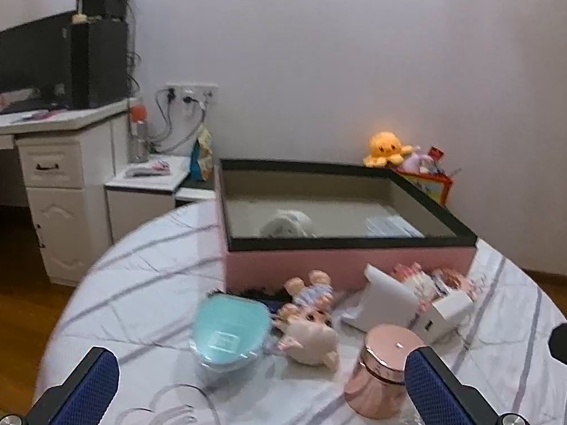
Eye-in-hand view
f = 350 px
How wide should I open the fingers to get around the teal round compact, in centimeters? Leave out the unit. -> 5
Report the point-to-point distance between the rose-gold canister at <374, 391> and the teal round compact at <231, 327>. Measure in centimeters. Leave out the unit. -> 11
